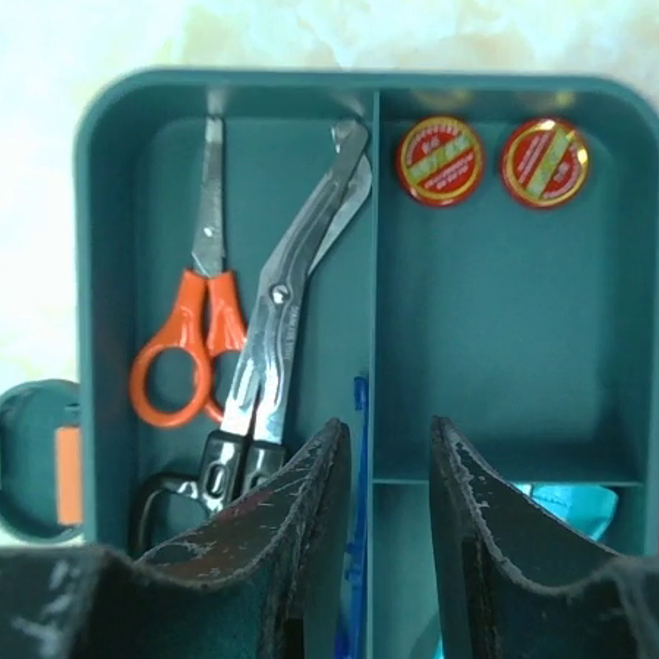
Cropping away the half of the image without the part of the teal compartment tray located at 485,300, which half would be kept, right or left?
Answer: Right.
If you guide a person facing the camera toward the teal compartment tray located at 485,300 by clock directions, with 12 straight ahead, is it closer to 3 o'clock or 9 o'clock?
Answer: 9 o'clock.
